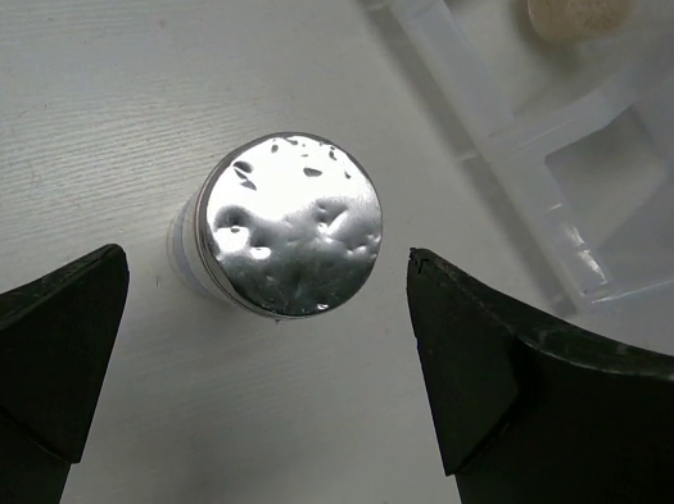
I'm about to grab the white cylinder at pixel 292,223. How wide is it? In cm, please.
roughly 5.8 cm
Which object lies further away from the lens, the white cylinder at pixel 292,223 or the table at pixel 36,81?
The table.
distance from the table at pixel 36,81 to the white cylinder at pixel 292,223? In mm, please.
Best guess: 199 mm.
